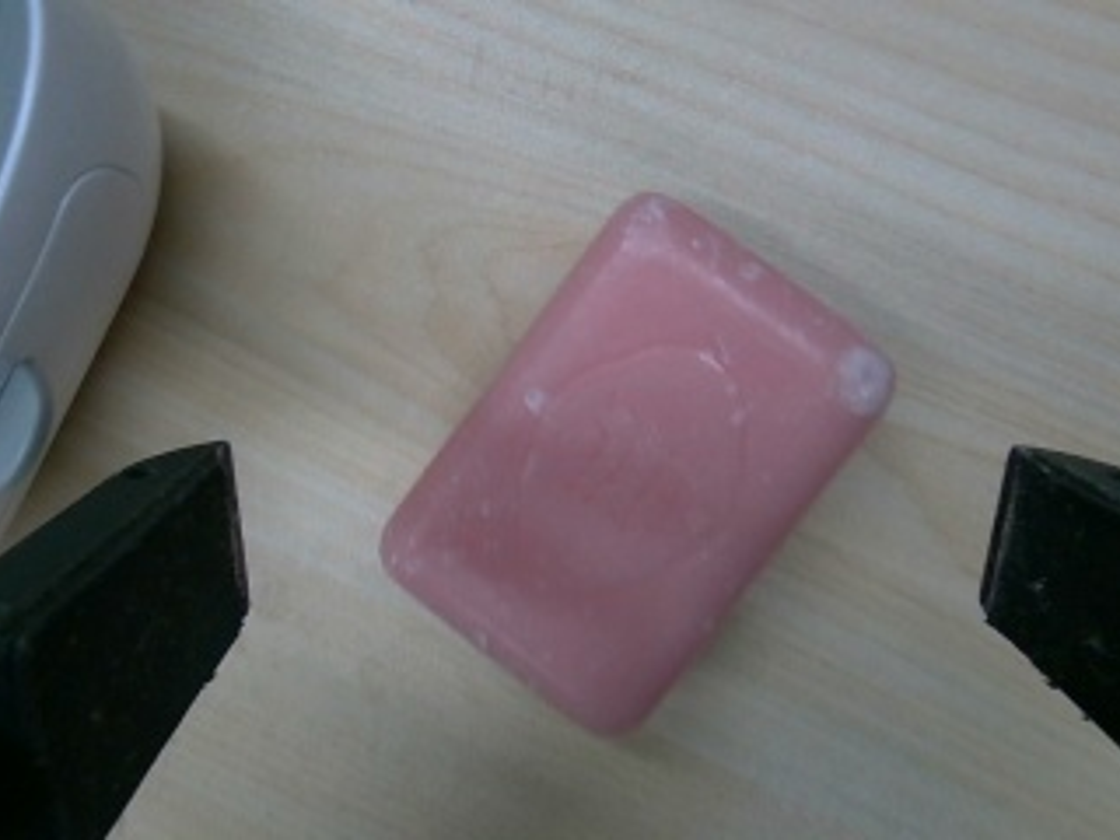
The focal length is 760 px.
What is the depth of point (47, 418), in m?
0.114
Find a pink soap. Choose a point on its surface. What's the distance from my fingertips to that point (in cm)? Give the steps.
Where the fingertips would meet: pixel (601, 463), depth ≈ 11.2 cm
Pink soap: pixel (642, 460), depth ≈ 11.8 cm
Forward = object depth − fingertip depth = 11.8 − 11.2 = 0.6 cm
Right of the fingertips ≈ 0.7 cm
Down from the fingertips ≈ 0.0 cm
Distance = √(forward² + right² + down²) = √(0.6² + 0.7² + 0.0²) = 0.9 cm
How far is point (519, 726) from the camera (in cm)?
15.2
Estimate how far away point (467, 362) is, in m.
0.151
